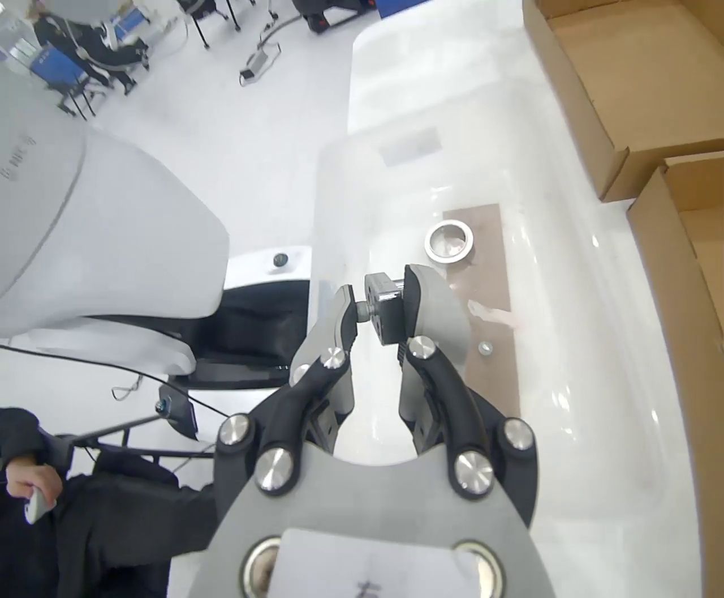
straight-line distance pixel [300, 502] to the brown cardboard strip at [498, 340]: 23.1 cm
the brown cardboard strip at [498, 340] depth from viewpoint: 24.5 cm
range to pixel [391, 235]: 31.8 cm
